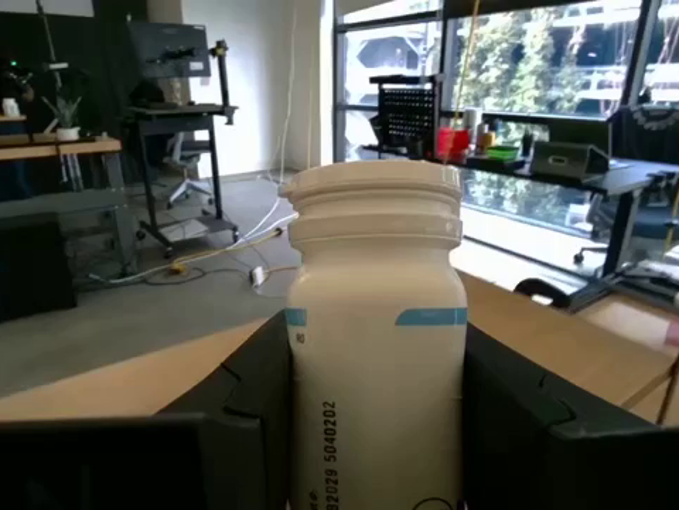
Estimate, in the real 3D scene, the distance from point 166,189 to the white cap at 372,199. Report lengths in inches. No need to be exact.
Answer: 138 inches
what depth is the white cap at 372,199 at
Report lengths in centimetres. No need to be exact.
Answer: 9 centimetres
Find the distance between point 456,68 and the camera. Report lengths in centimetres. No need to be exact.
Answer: 321 centimetres
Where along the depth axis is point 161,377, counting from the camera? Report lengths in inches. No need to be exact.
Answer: 11 inches
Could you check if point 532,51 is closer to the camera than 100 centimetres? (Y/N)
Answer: N
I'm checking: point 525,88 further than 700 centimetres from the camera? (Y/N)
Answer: N
